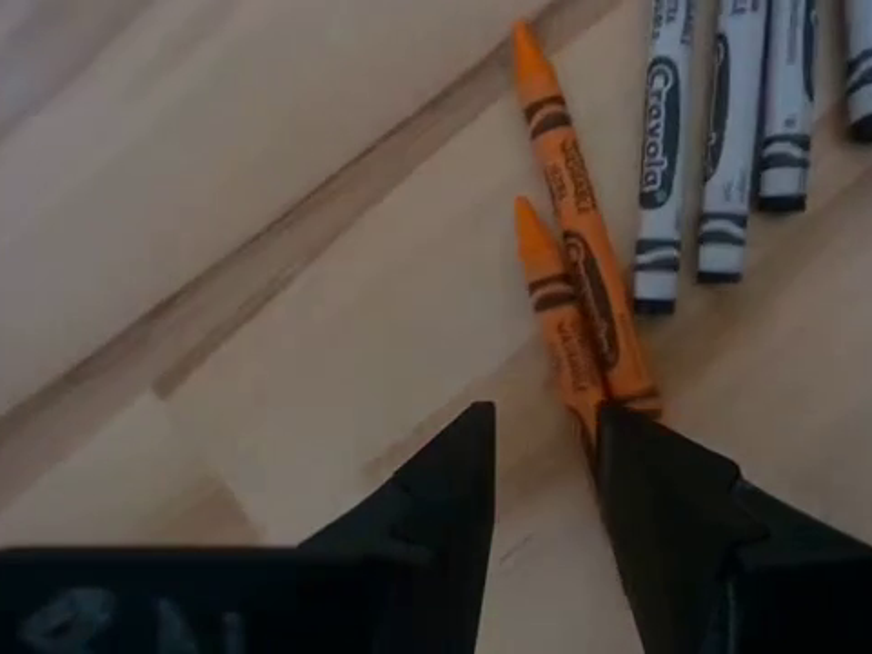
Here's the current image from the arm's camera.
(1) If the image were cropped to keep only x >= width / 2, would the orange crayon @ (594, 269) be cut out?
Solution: no
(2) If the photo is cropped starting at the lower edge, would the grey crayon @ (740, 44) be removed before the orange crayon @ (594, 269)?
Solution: no
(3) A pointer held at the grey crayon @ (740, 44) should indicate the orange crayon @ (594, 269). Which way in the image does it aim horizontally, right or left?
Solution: left
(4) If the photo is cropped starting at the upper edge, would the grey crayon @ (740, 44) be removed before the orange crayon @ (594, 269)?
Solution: yes
